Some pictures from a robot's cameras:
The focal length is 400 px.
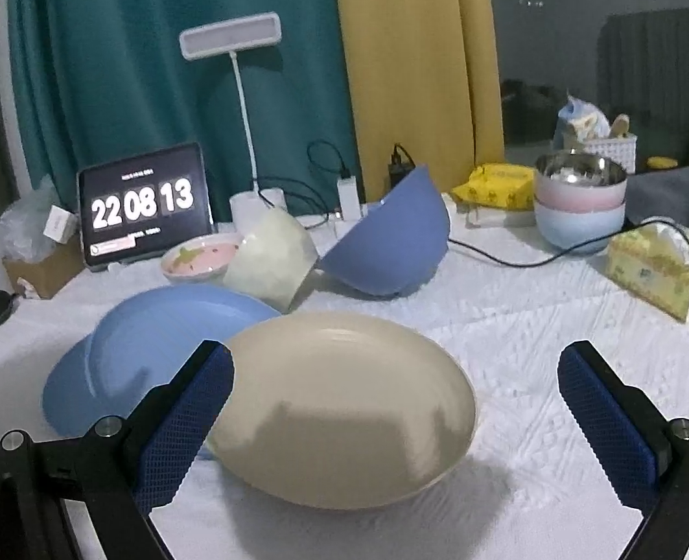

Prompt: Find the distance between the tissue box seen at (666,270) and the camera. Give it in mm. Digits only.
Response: 269

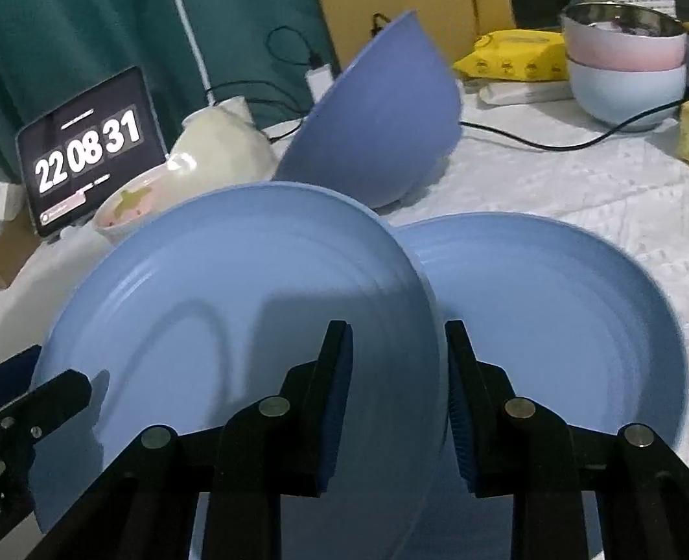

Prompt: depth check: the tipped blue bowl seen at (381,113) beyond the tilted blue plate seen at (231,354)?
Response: Yes

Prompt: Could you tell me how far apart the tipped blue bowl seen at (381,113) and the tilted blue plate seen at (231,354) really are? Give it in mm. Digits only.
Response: 147

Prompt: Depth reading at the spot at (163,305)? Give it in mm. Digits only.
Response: 179

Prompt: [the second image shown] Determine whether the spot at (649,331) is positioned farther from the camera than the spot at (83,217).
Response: No

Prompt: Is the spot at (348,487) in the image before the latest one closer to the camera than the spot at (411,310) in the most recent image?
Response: No

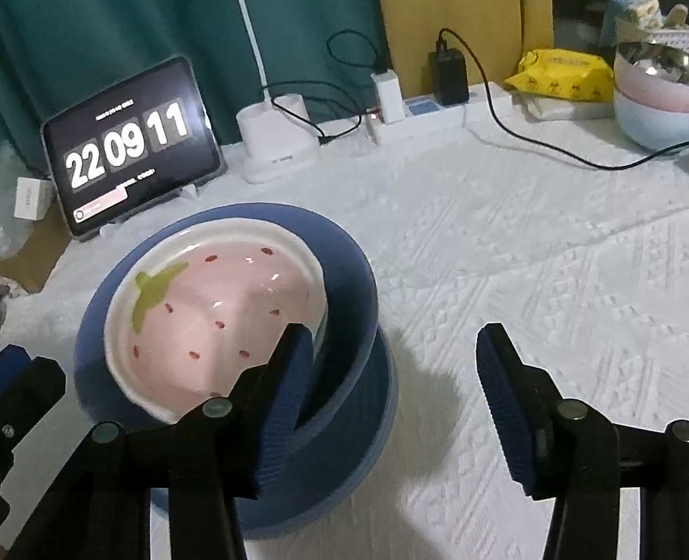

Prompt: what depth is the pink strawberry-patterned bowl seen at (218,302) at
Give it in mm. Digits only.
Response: 236

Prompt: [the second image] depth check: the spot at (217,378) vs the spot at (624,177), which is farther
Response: spot at (624,177)

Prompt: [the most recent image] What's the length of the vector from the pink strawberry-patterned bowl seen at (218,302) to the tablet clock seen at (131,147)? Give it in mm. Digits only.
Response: 345

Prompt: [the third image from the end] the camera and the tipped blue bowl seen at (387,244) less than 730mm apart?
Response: Yes

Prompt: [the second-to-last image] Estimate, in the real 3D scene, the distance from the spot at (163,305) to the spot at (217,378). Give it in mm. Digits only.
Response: 49

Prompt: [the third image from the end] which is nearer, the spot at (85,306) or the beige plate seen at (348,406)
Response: beige plate seen at (348,406)

